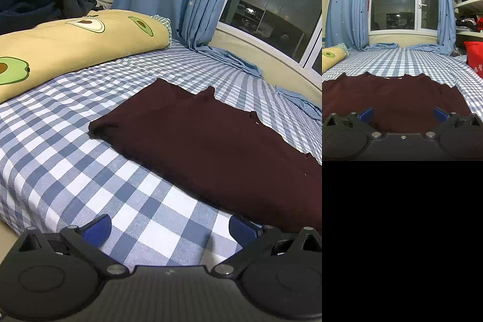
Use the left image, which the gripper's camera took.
Query: What's the depth of the dark maroon garment near (218, 148) in this frame in inches? Round it. Spell it out.
Result: Ten inches
Query: Estimate the distance between the camera and the blue-and-white checked bed near (52, 158). I need it in inches. Round it. Spell it out.
Result: Eight inches
Query: what is distance of the spot at (137, 238) to the camera
I need it in inches. Round it. Spell it out.
Result: Six inches
Query: Find the distance between the spot at (234, 43) and the camera. I need it in inches. Round it. Spell it out.
Result: Forty-six inches
Query: Which is nearest the camera out of the spot at (307, 58) and the yellow avocado-print pillow near (52, 51)?
Result: The yellow avocado-print pillow near (52, 51)
Query: checking depth order, the spot at (139, 45) or the spot at (157, 24) nearer the camera?
Result: The spot at (139, 45)
